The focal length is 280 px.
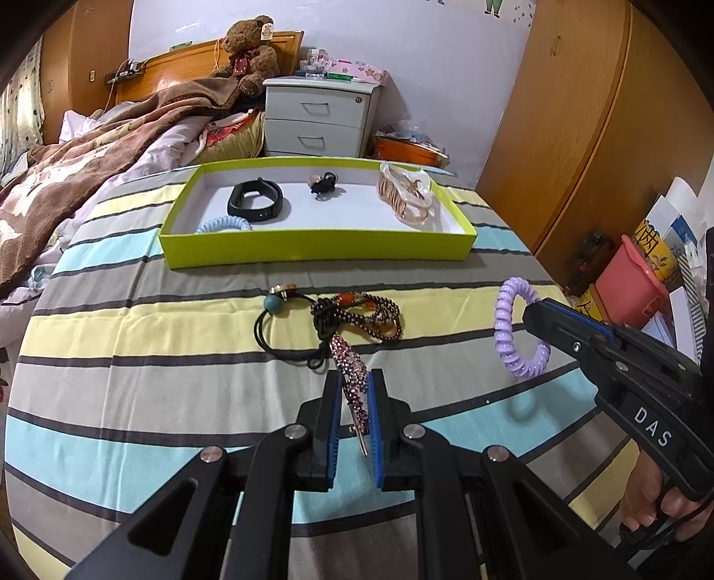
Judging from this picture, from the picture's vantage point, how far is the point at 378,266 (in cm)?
23.2

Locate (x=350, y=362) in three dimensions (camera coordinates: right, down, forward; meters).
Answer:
(-0.001, 0.027, 0.131)

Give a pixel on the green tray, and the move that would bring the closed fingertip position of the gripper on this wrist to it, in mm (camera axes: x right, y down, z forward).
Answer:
[313, 250], offset (-31, -80, 82)

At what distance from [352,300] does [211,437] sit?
12.7cm

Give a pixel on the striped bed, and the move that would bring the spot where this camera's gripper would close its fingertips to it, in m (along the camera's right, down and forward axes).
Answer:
(134, 321), offset (-0.162, -0.024, 0.026)

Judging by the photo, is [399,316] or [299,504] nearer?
[299,504]

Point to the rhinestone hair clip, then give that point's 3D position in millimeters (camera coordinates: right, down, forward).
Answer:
(350, 370), at (-1, 30, 128)

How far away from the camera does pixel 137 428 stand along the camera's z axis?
0.374 feet

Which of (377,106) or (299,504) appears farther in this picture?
(377,106)

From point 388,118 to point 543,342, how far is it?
139.8 cm

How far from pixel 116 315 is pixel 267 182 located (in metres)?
0.200

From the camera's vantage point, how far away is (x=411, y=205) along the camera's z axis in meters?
0.255

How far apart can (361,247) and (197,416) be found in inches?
6.78

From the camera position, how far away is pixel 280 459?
65 mm

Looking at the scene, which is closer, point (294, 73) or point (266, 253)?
point (266, 253)

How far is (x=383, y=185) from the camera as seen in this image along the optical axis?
0.294 meters

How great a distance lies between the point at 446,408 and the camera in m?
0.159

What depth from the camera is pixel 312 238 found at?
20.2 centimetres

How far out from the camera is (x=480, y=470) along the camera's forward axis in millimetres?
63

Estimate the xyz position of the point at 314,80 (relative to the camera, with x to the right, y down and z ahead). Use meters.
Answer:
(-0.140, -0.833, 0.748)
